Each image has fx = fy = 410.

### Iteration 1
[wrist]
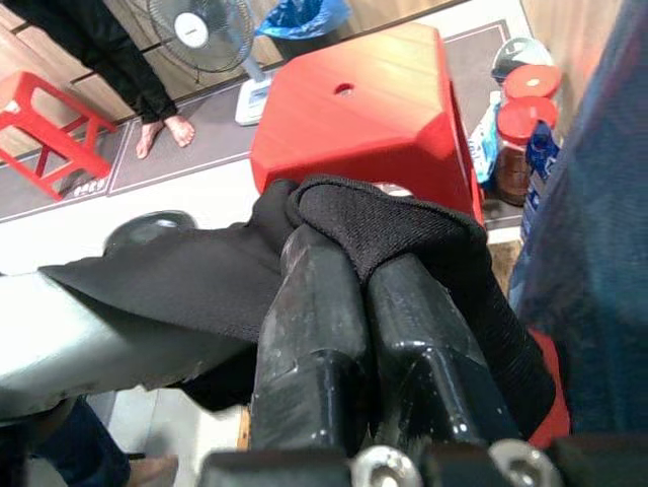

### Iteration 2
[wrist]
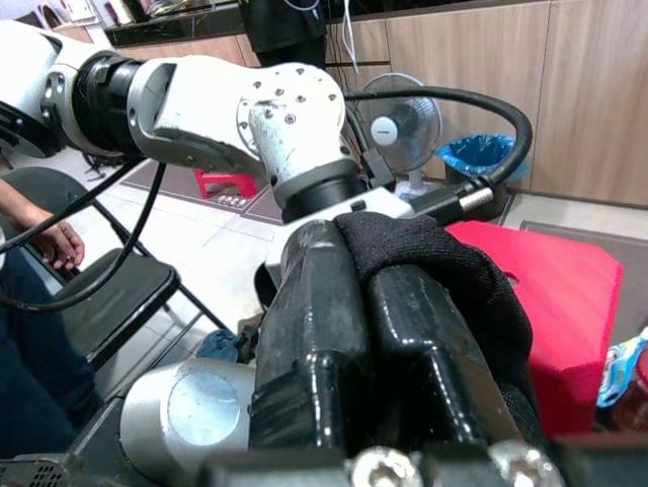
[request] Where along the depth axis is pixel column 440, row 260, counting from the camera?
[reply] 74 millimeters
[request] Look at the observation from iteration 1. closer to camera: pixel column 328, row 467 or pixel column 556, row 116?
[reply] Pixel column 328, row 467
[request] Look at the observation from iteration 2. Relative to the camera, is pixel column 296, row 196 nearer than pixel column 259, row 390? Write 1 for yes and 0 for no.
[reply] 0
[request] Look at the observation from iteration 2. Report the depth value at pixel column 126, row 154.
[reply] 255 millimeters
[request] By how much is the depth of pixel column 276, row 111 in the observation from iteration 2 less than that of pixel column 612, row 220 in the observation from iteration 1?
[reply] 65 millimeters
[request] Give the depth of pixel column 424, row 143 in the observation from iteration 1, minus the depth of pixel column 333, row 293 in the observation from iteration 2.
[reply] 421 millimeters
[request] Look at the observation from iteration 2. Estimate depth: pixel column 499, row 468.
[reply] 54 millimeters
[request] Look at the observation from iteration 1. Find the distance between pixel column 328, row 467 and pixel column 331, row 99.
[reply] 580 millimeters
